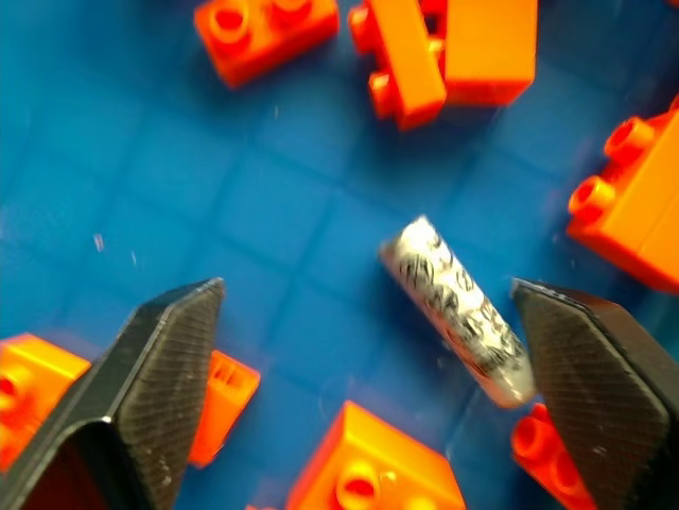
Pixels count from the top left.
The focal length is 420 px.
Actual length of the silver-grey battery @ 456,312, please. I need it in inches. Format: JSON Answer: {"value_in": 1.9}
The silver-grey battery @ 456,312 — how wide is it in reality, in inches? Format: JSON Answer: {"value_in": 0.5}
